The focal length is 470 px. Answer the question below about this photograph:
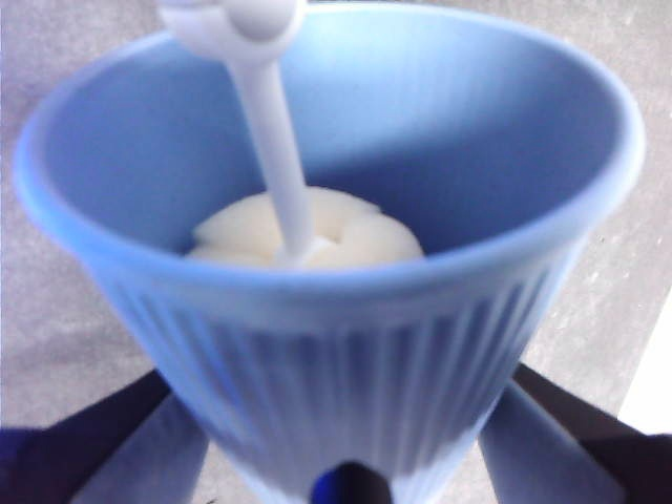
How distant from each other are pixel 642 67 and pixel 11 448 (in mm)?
423

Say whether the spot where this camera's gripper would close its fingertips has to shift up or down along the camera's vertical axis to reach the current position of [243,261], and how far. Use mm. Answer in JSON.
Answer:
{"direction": "up", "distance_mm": 24}

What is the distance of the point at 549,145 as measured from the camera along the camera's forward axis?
84mm

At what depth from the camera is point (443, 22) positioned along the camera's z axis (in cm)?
9.4

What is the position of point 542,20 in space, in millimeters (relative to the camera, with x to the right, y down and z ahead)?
(104, -122, 251)

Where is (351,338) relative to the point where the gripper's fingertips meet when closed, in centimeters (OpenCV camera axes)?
(0.1, -1.6, -8.0)

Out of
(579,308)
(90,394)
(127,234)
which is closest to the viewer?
(127,234)

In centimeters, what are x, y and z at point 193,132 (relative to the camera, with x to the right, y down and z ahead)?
(-3.1, -2.4, 9.8)

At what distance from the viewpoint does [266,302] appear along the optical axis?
49mm

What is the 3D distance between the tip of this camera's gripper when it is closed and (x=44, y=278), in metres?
0.092

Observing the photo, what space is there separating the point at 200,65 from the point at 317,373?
0.068m

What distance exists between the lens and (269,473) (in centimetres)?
6.1

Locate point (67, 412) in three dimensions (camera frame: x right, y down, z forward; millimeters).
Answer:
(-95, 56, 163)

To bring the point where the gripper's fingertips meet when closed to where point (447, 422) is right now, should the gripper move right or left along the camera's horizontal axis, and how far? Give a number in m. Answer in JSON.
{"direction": "right", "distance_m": 0.017}

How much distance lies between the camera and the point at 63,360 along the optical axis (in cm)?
15.5

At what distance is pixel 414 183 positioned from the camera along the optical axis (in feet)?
0.374

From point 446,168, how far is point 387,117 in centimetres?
1.8

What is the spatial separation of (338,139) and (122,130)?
0.158ft

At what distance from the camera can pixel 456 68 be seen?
9.7 centimetres

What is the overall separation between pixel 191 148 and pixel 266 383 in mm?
58

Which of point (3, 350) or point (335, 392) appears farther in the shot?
point (3, 350)

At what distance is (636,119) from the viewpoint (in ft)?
0.214

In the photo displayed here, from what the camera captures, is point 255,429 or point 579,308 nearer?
point 255,429

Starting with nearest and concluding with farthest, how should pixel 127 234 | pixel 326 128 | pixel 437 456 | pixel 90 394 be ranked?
1. pixel 437 456
2. pixel 127 234
3. pixel 326 128
4. pixel 90 394

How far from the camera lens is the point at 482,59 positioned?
93mm

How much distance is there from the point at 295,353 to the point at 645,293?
2.168 feet

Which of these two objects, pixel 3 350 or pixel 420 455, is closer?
pixel 420 455
